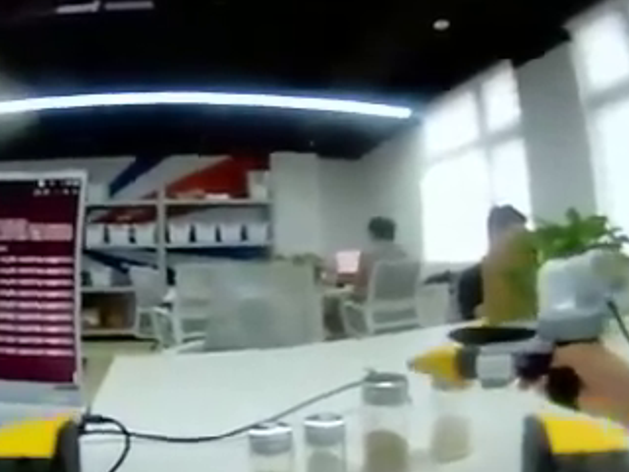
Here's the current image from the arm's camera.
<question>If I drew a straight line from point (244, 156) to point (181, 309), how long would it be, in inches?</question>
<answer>Roughly 124.5 inches.</answer>
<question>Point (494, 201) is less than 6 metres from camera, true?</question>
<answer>Yes.</answer>
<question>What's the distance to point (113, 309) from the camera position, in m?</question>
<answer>Roughly 4.502 metres.</answer>
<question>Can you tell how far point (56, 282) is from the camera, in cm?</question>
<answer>Roughly 35.3 centimetres.</answer>
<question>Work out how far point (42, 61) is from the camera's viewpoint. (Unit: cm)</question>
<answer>Roughly 279.0 centimetres.</answer>
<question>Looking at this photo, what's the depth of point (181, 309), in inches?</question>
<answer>Roughly 94.6 inches.</answer>
